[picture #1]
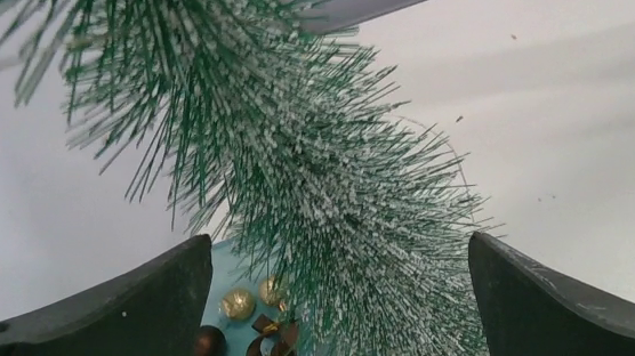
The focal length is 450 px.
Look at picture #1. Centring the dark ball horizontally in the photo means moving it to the right.
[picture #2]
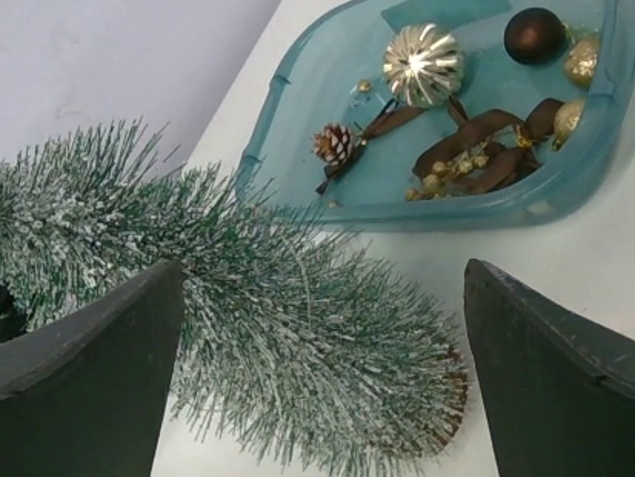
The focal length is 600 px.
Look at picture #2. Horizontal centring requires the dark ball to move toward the left.
